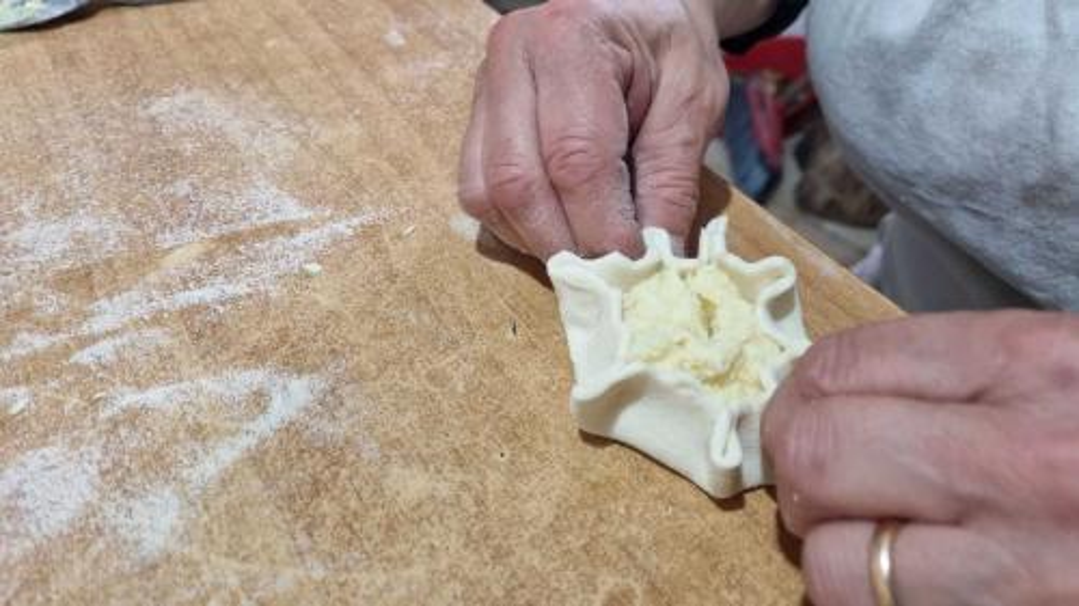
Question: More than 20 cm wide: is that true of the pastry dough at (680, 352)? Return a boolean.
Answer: false

